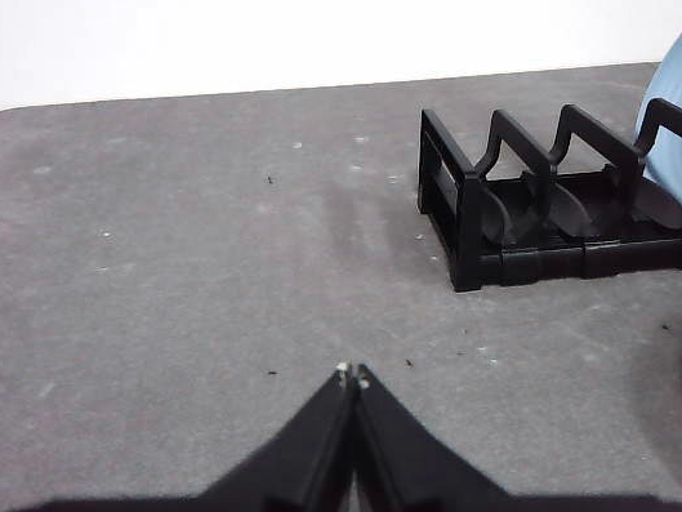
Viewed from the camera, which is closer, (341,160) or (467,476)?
(467,476)

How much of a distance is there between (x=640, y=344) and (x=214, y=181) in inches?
13.99

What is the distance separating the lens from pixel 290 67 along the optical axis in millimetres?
740

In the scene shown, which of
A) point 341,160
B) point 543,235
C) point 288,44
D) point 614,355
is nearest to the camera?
point 614,355

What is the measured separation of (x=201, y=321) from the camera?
0.343 metres

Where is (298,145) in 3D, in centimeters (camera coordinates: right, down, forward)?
(-4.2, -10.9, 57.9)

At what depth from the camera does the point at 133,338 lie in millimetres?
332

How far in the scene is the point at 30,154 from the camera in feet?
1.905

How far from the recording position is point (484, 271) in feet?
1.179

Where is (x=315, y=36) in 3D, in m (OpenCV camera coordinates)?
(-0.031, -0.269, 0.725)

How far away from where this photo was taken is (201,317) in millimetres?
345

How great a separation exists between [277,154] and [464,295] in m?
0.275

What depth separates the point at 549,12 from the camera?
2.431 ft

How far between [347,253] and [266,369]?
12.1 centimetres

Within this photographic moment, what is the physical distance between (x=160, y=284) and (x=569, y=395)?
251 millimetres

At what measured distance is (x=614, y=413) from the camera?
271mm

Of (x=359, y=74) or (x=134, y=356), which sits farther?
(x=359, y=74)

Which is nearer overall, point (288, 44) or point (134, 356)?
point (134, 356)

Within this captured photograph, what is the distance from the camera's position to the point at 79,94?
2.382 feet

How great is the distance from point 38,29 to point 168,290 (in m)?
0.485

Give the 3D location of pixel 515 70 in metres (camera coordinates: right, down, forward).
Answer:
(0.229, -0.245, 0.774)

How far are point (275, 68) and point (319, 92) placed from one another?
0.213ft

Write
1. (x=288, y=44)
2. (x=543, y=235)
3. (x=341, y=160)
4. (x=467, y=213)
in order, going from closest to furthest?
(x=467, y=213)
(x=543, y=235)
(x=341, y=160)
(x=288, y=44)
